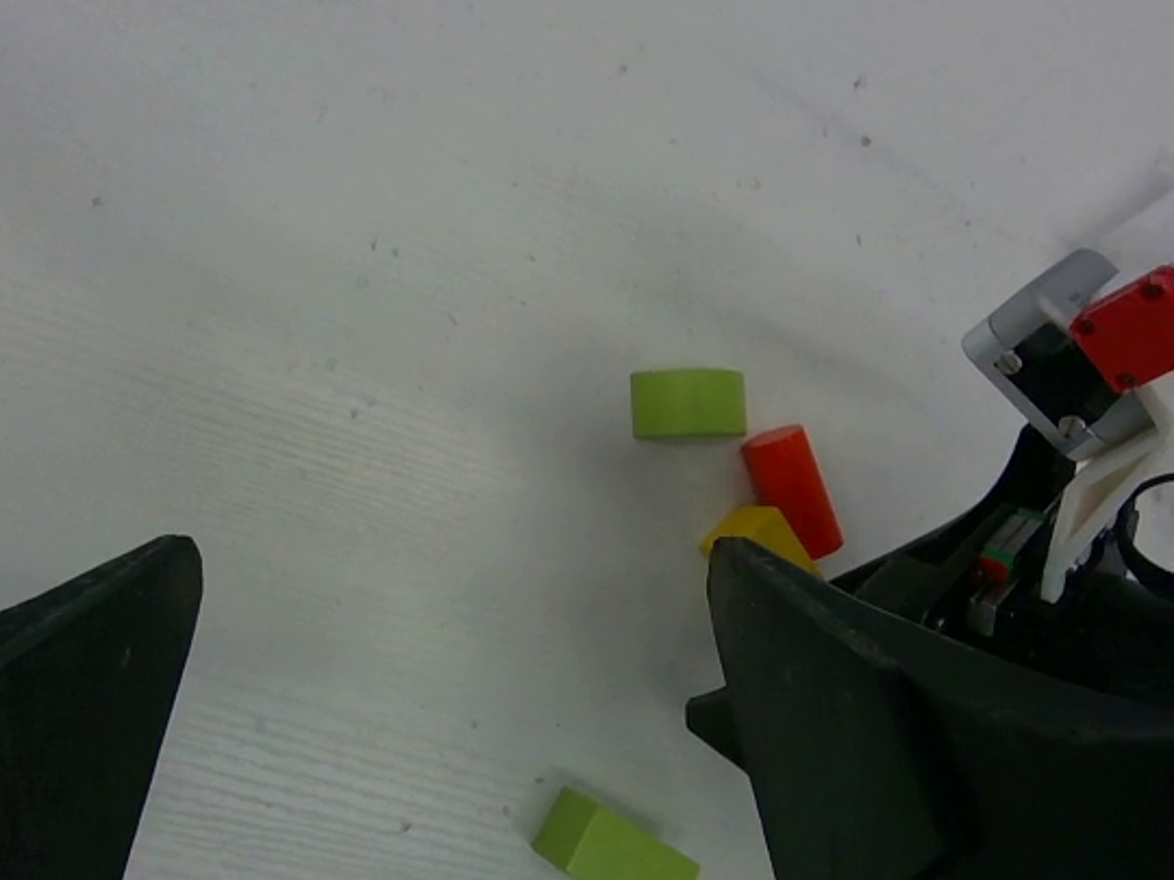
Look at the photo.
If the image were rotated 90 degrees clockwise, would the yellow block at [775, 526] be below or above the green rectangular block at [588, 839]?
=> below
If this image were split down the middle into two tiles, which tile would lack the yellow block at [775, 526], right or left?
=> left
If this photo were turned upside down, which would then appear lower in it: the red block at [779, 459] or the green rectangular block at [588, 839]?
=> the red block
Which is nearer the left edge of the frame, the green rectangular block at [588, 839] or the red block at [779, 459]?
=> the green rectangular block
